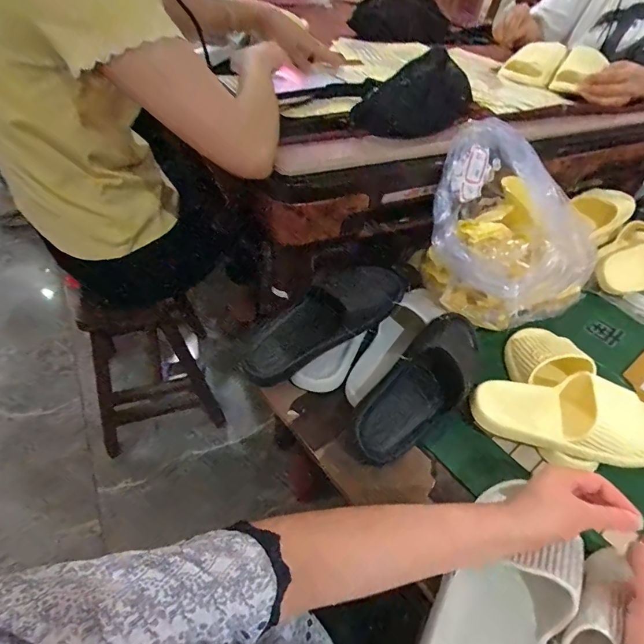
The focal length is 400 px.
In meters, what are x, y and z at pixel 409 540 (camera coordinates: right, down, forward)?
(0.083, 0.209, 0.386)

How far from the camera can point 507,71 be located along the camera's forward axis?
0.95 m

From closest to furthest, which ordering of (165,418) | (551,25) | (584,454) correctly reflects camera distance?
(584,454), (165,418), (551,25)

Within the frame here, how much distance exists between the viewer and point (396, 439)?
52.1 cm

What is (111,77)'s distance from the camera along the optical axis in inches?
20.51

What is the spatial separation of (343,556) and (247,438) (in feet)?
2.65

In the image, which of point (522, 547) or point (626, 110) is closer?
point (522, 547)

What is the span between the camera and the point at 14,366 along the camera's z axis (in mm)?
1191

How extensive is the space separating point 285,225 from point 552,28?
1257mm

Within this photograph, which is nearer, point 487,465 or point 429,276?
point 487,465

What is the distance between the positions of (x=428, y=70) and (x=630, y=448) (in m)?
0.64

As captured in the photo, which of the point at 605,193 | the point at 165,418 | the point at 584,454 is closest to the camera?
the point at 584,454

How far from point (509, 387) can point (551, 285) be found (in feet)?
0.52

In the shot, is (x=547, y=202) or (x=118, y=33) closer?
(x=118, y=33)

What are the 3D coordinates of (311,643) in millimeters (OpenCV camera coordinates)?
(-10, 327, 409)

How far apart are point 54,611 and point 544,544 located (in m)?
0.42

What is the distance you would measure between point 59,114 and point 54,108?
0.02m

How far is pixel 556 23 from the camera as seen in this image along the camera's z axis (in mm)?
1223

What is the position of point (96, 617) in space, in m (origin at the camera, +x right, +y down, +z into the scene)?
(-0.123, 0.161, 0.220)

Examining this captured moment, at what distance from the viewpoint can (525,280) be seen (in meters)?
0.57

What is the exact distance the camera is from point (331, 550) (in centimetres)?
37.9

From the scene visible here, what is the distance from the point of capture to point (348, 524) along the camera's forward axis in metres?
0.39

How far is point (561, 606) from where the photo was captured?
1.267 feet
